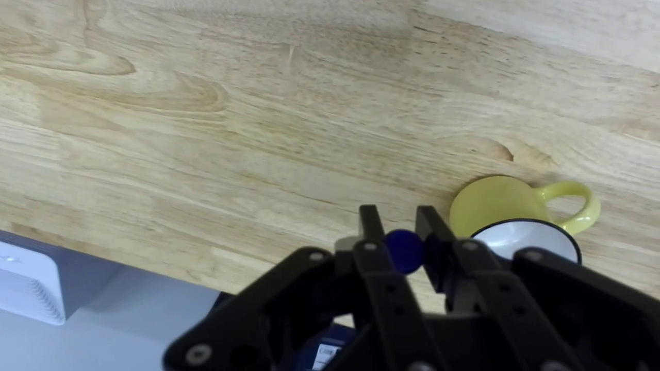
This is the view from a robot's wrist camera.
1. From this vantage point, how far off is pixel (611,297), in centimetres?
10.0
2. If you measured straight from pixel (5,166) to pixel (611,297) with a ruler, what would you get, in centimetres?
57.6
3. Looking at this photo, what's the depth of pixel (486,203), in centimetres?
31.6
4. Say the depth of pixel (161,247). [centimetres]
47.3
5. 25 cm: is pixel (261,117) farther than that from the camera?
Yep
6. In this picture, how far from the camera is pixel (163,309), in centimetres?
107.1
